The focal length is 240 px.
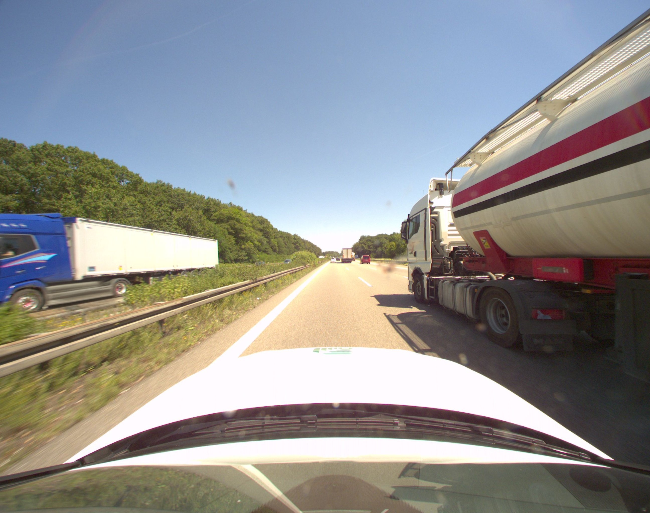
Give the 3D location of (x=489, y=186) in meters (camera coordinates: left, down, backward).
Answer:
(-2.81, -1.18, -4.28)

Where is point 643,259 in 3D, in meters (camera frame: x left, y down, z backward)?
(-3.12, 0.05, -2.42)

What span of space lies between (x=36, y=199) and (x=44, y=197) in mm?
9139

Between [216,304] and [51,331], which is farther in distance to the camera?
[216,304]

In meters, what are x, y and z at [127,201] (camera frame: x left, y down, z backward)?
(35.97, -9.50, -43.21)

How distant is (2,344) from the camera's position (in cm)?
274

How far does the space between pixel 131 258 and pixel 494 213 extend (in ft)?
57.1

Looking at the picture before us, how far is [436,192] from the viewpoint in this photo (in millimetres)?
6724

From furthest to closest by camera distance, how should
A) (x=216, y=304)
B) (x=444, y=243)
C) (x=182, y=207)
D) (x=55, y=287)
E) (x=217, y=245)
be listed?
(x=182, y=207) → (x=217, y=245) → (x=55, y=287) → (x=216, y=304) → (x=444, y=243)

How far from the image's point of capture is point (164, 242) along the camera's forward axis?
55.5ft

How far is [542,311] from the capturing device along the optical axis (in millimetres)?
3329

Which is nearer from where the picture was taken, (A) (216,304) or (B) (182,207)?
(A) (216,304)

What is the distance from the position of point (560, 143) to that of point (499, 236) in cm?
176

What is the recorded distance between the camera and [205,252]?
22334 millimetres

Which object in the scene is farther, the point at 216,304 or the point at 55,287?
the point at 55,287

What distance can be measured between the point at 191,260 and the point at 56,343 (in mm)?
18983

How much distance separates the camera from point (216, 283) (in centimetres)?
775

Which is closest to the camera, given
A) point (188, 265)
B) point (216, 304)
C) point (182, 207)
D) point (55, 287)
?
point (216, 304)

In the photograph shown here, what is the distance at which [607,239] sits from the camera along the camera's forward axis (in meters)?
2.76

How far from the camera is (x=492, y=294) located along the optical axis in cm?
429

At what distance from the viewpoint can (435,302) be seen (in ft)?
21.8

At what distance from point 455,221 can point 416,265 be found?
2186 millimetres

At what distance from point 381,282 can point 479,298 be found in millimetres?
9925
